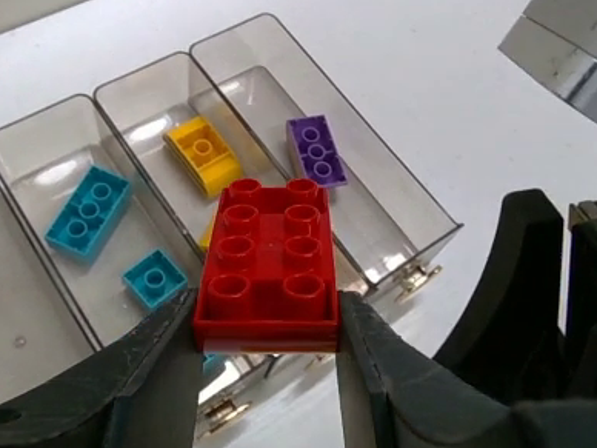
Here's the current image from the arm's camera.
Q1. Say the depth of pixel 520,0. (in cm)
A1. 61.1

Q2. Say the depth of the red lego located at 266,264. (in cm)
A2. 14.4

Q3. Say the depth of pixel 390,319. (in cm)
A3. 43.7

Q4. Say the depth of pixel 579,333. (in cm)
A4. 16.5

